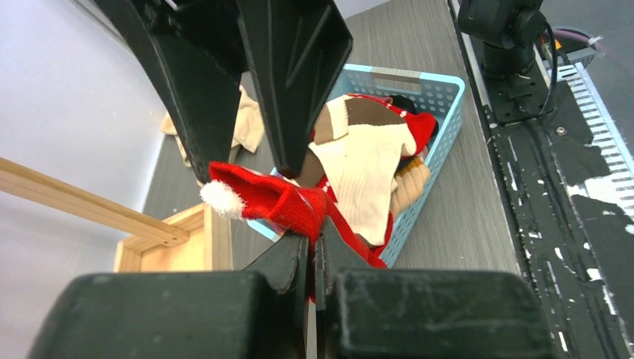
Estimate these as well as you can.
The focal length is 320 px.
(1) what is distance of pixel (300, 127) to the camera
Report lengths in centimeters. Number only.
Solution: 14.2
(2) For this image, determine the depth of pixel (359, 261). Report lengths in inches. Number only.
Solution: 3.5
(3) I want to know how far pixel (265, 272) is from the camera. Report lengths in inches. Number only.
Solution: 3.2
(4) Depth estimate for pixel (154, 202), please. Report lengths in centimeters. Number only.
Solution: 72.7
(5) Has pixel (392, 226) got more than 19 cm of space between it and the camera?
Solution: yes
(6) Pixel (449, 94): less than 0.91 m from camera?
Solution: yes
